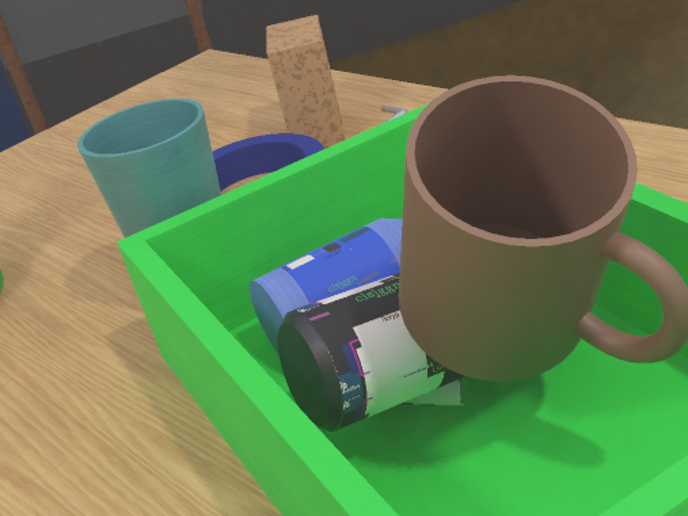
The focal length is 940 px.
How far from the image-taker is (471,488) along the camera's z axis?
0.387 m

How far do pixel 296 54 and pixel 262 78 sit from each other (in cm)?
20.1

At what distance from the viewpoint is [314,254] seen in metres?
0.476

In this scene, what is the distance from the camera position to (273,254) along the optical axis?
1.697 feet

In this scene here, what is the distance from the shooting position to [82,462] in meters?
0.459

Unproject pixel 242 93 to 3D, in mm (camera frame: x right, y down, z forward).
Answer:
(-90, -146, 839)

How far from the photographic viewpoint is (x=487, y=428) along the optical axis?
0.414m

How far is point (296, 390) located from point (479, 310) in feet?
0.351

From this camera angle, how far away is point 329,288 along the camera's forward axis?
18.17 inches

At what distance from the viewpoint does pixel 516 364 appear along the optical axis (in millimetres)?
358

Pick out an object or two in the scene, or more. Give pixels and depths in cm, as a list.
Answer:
- box (304, 80): 67.5 cm
- mug (523, 189): 38.8 cm

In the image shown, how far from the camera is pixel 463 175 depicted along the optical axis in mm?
381

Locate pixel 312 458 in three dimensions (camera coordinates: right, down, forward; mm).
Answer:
(-10, 67, 317)

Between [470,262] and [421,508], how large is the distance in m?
0.123
